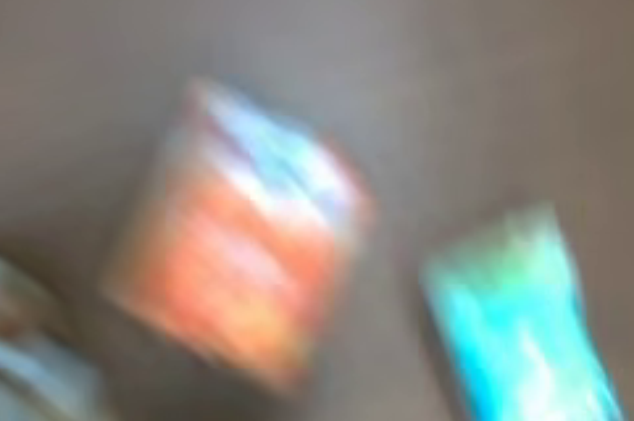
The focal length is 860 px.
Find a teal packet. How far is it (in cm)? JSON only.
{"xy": [501, 282], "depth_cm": 29.4}
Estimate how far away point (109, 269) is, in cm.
29.5
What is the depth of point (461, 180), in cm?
31.5
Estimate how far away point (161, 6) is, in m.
0.29
